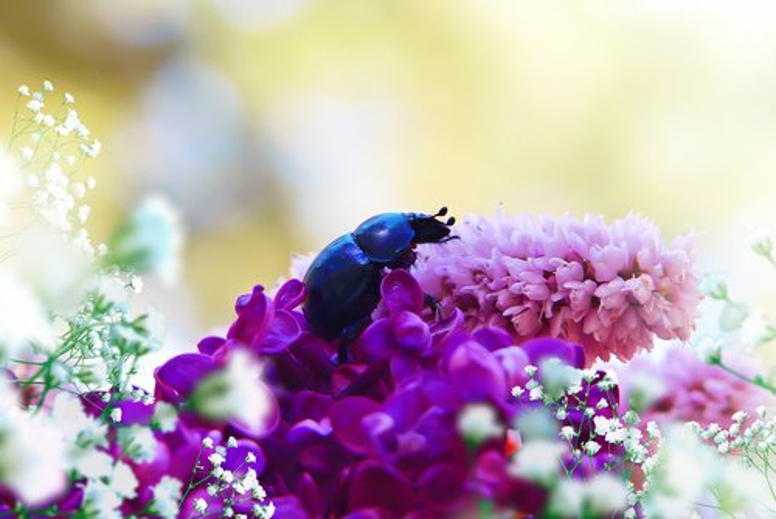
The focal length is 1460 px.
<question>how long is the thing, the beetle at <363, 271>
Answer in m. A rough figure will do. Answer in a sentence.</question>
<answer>The maximum extent of the beetle at <363, 271> is roughly 0.02 m.</answer>
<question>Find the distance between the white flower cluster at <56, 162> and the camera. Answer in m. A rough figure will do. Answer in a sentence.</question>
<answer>The range from the camera to the white flower cluster at <56, 162> is 0.19 m.</answer>
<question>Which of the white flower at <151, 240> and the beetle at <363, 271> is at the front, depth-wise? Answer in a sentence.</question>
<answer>Looking at the white flower at <151, 240> and the beetle at <363, 271>, the camera sits closer to the white flower.</answer>
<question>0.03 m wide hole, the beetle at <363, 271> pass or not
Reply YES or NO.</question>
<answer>YES.</answer>
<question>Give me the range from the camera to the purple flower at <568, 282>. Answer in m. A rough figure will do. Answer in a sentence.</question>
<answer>The distance between the lens and the purple flower at <568, 282> is 0.17 m.</answer>
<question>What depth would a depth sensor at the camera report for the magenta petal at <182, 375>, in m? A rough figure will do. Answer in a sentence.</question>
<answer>The camera's distance to the magenta petal at <182, 375> comes out to 0.16 m.</answer>
